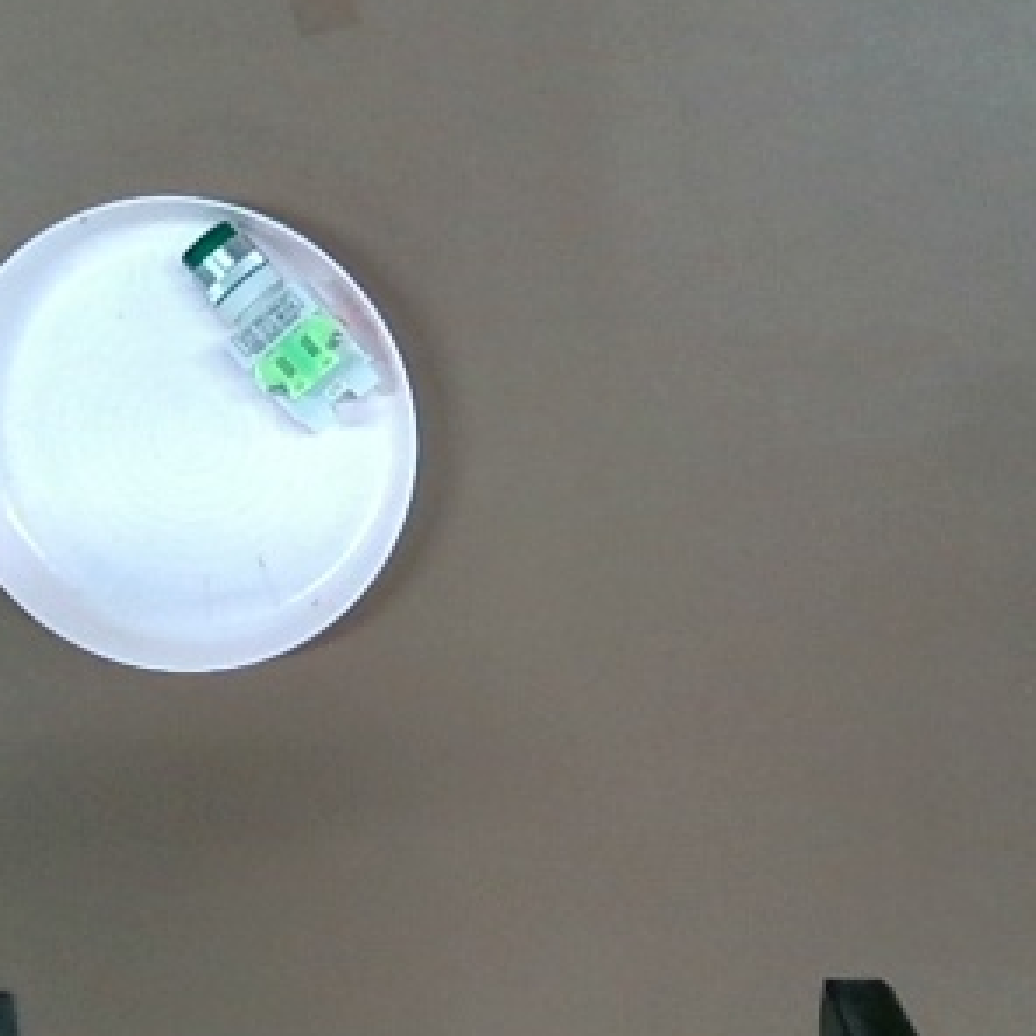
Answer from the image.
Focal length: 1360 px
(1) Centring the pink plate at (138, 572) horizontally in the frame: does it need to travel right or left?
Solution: right
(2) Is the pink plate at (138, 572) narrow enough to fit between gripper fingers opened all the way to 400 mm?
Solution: yes
